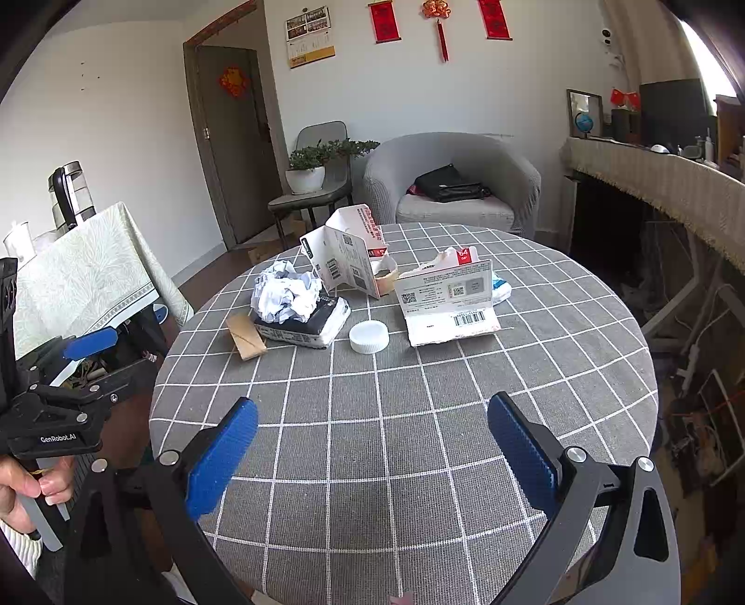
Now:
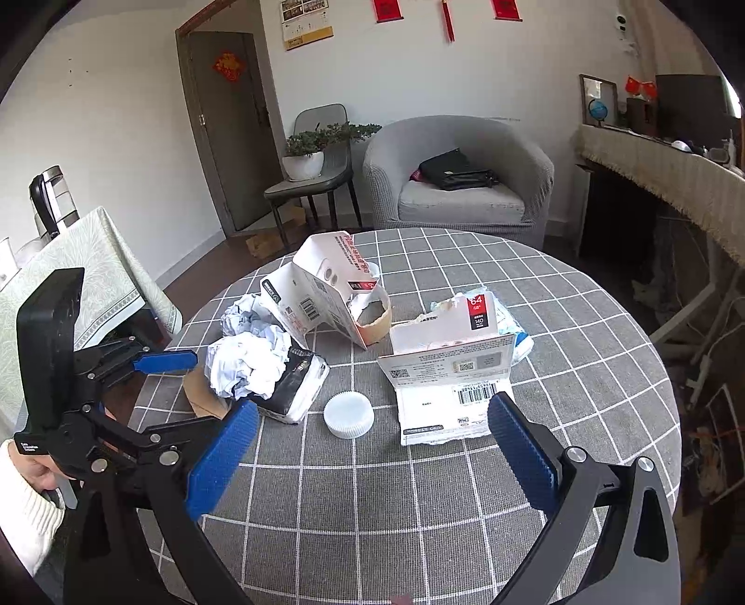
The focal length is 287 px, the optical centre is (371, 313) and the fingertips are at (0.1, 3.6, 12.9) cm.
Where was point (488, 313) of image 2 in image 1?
[472, 260]
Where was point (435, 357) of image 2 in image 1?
[435, 279]
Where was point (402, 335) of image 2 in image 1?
[408, 275]
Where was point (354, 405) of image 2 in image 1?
[373, 327]
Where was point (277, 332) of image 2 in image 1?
[311, 277]
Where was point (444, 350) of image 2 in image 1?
[441, 272]
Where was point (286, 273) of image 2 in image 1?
[318, 235]
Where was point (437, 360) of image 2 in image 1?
[436, 283]
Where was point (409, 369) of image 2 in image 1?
[416, 292]
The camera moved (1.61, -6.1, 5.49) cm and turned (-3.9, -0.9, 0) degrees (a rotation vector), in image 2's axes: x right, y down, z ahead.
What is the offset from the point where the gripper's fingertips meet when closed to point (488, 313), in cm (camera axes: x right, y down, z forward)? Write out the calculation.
Match in image 1: (472, 260)
Lens distortion: small
With the camera's turn undone = (472, 260) rotated by (3.9, 0.9, 0) degrees = (479, 239)
Disparity in y = 239 - 313 = -74 px
Pixels from centre = 239 - 313 = -74 px
Depth = (focal length * move down - pixels from centre * move ahead) / disparity = (287 * (-6.1) - (-74) * 5.49) / (-74) = (-1750.7 - (-406.26)) / (-74) = -1344.44 / (-74) = 18.2 cm
Right of the camera: about 7.8 cm
Down from the camera: about 0.0 cm
From the fingertips = (right, down, depth) - fingertips = (7.8, 0.0, 18.2) - (0.1, 3.6, 12.9) = (7.7, -3.6, 5.3) cm
Between the fingers? no
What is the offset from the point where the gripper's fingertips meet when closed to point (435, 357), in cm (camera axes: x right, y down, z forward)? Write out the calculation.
Match in image 1: (435, 279)
Lens distortion: small
With the camera's turn undone = (435, 279) rotated by (3.9, 0.9, 0) degrees = (440, 259)
Disparity in y = 259 - 357 = -98 px
Pixels from centre = 259 - 313 = -54 px
Depth = (focal length * move down - pixels from centre * move ahead) / disparity = (287 * (-6.1) - (-54) * 5.49) / (-98) = (-1750.7 - (-296.46)) / (-98) = -1454.24 / (-98) = 14.8 cm
Right of the camera = (x - centre x) * depth / focal length = (435 - 371) * 14.8 / 287 = 3.3 cm
Down from the camera = (y - centre y) * depth / focal length = (357 - 313) * 14.8 / 287 = 2.3 cm
From the fingertips = (right, down, depth) - fingertips = (3.3, 2.3, 14.8) - (0.1, 3.6, 12.9) = (3.2, -1.3, 1.9) cm
Between the fingers? no
